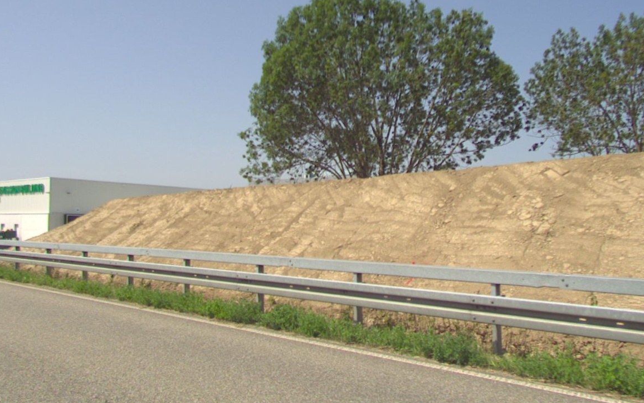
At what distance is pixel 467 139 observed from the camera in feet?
74.2

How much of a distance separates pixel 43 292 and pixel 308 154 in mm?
13433

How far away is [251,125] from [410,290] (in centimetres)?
1535

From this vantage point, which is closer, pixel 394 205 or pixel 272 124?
pixel 394 205

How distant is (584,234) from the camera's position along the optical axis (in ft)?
28.3

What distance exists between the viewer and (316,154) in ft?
83.0

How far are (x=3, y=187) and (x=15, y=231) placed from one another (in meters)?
6.59

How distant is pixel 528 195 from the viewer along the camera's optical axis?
10.2m

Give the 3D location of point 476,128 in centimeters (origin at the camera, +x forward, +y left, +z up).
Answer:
(2220, -617, 282)

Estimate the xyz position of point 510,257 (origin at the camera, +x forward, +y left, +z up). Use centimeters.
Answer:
(877, -297, -87)

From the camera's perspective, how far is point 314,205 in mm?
13620

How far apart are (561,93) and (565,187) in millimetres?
15274

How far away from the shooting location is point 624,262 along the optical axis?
778 centimetres

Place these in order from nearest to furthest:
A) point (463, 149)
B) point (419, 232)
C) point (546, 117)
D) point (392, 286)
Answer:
point (392, 286) < point (419, 232) < point (463, 149) < point (546, 117)

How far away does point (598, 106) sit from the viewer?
846 inches

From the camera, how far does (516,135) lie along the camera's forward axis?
22.3 meters

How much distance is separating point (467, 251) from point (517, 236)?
0.85 metres

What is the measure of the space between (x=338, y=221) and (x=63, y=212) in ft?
202

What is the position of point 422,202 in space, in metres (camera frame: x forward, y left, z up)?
(11.64, -2.11, -0.02)

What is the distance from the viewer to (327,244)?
11.6 meters

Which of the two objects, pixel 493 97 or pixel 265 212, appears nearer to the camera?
pixel 265 212

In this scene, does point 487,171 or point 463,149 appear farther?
point 463,149

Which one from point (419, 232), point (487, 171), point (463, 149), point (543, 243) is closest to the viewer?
point (543, 243)
